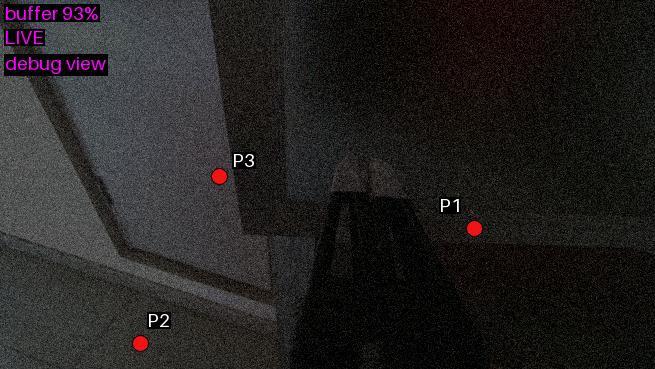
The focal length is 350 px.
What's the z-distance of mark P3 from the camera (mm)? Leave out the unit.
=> 823
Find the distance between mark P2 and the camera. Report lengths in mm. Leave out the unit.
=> 1139
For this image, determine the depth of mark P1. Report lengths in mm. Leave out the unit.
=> 261
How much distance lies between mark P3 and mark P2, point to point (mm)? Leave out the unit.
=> 707
